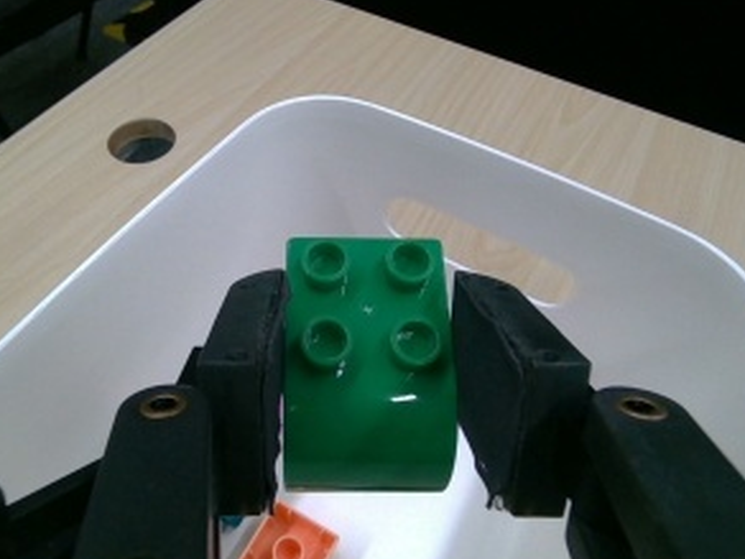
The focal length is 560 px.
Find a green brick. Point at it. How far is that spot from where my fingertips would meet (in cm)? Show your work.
Where the fingertips would meet: at (370, 328), depth ≈ 11.4 cm
Green brick: at (371, 373), depth ≈ 8.9 cm
Ahead = object depth - fingertip depth = 8.9 - 11.4 = -2.5 cm
Right of the fingertips ≈ -0.2 cm
Down from the fingertips ≈ 0.6 cm
Distance = sqrt(ahead^2 + right^2 + down^2) = sqrt((-2.5)^2 + (-0.2)^2 + 0.6^2) = 2.6 cm
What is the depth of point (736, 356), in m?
0.16
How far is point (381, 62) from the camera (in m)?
0.47
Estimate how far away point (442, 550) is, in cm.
25.3
